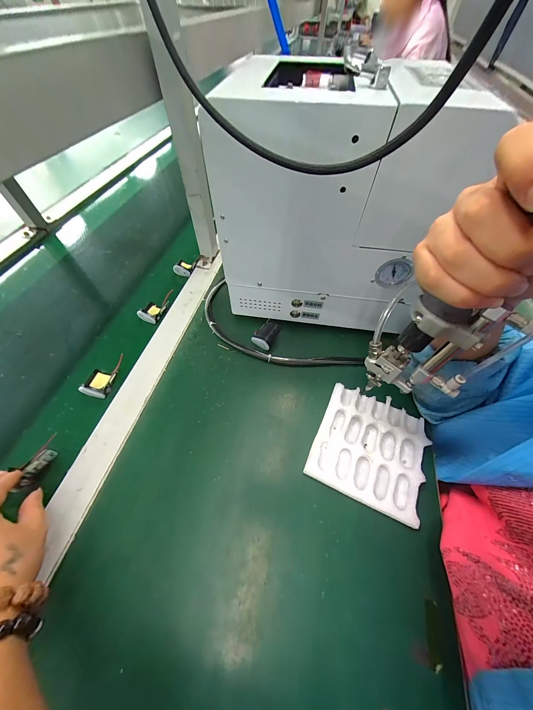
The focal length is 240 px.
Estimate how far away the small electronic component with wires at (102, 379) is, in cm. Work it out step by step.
Opposite edges: (123, 353), (84, 394)
Physical size ≈ 8.9 cm
Size in pixels = √((123 - 84)² + (394 - 353)²) = 57 px
Distance = focal length · physical size / size in pixels = 240 · 8.9 / 57 = 37.5 cm
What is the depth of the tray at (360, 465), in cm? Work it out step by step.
Opposite edges: (314, 437), (425, 479)
Physical size ≈ 15.3 cm
Size in pixels = √((425 - 314)² + (479 - 437)²) = 119 px
Distance = focal length · physical size / size in pixels = 240 · 15.3 / 119 = 30.9 cm
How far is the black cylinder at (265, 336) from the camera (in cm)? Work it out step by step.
Opposite edges: (274, 322), (259, 348)
Physical size ≈ 5.1 cm
Size in pixels = √((274 - 259)² + (348 - 322)²) = 30 px
Distance = focal length · physical size / size in pixels = 240 · 5.1 / 30 = 40.8 cm
